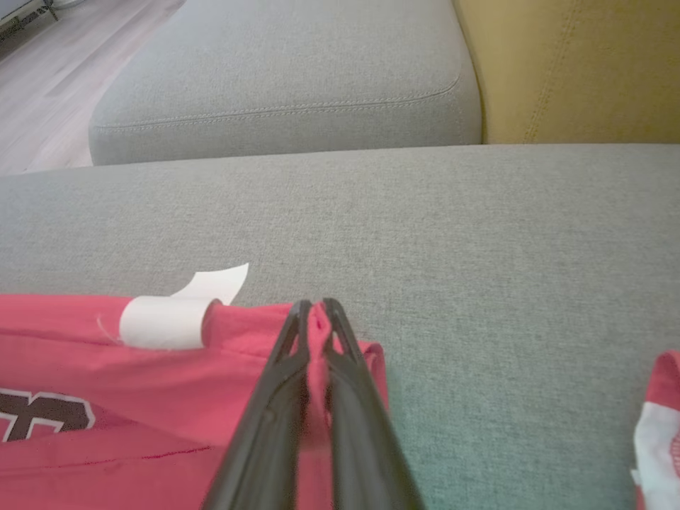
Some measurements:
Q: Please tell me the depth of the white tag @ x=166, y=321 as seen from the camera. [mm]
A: 96
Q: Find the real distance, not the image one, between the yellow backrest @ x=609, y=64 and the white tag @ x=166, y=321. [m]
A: 0.400
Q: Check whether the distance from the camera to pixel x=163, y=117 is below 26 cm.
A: no
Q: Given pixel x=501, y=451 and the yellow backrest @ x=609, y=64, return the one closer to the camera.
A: pixel x=501, y=451
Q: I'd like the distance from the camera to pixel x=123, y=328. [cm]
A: 9.6
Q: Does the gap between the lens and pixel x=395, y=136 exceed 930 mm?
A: no
